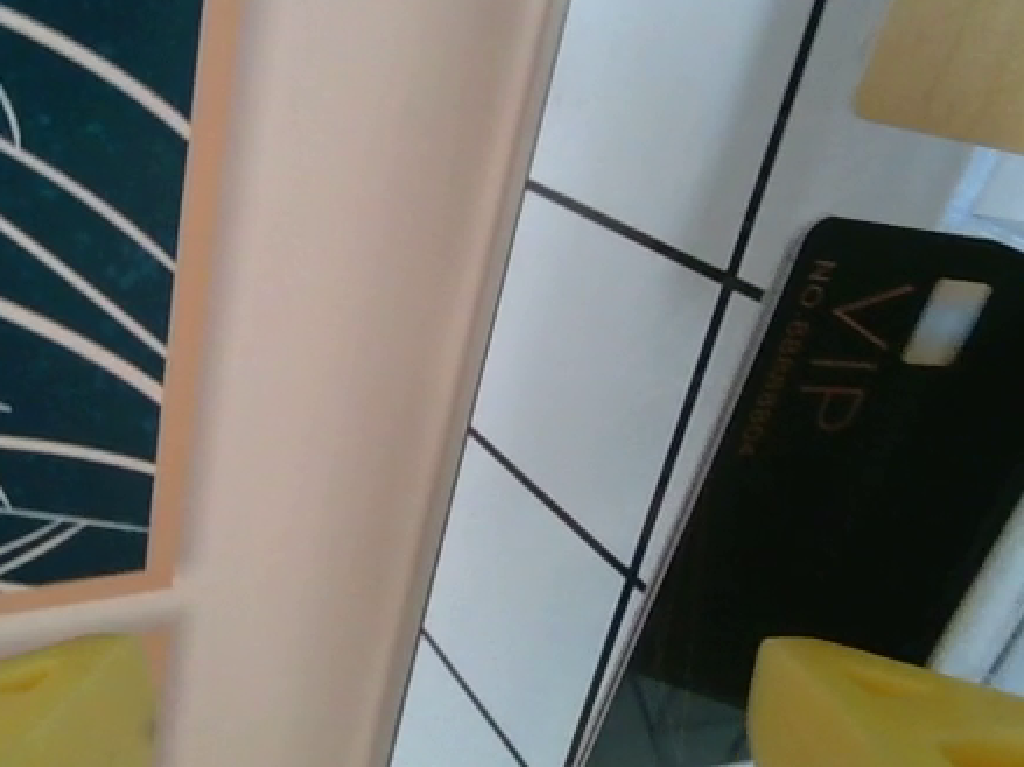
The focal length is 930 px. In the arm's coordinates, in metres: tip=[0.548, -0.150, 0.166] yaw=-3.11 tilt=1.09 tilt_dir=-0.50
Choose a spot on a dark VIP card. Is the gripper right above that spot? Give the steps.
Dark VIP card: at (924, 360)
Spot straight below the gripper: (766, 615)
Gap right in the image ≈ 0.017 m
Gap up in the image ≈ 0.033 m
Image right, in the arm's axes = (cos(yaw), sin(yaw)) = (cos(-3.11), sin(-3.11)) = (-1.000, -0.032)
Image up, in the arm's axes = (-sin(yaw), cos(yaw)) = (0.032, -1.000)
Move = gap right × image right + gap up × image up = 0.017 × (-1.000, -0.032) + 0.033 × (0.032, -1.000) = (-0.016, -0.034) m
Target = tip + move = (0.548, -0.150) + (-0.016, -0.034) = (0.532, -0.184) m
Distance to move = √((-0.016)² + (-0.034)²) = 0.038 m
Lined up (within 0.02 m)? 0.038 ≥ 0.02, so no
